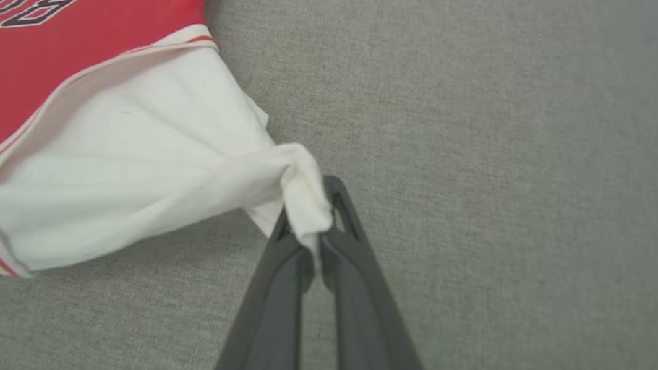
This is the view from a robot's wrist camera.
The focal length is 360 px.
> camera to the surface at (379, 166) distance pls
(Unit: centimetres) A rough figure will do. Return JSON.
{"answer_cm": 18}
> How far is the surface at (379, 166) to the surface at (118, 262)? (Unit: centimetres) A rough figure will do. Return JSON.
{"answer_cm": 13}
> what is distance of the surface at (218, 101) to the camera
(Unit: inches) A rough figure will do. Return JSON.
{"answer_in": 6}
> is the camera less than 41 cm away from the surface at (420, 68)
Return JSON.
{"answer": true}
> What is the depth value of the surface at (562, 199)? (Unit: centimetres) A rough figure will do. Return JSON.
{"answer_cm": 19}
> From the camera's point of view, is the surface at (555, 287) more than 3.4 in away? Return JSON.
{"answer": true}
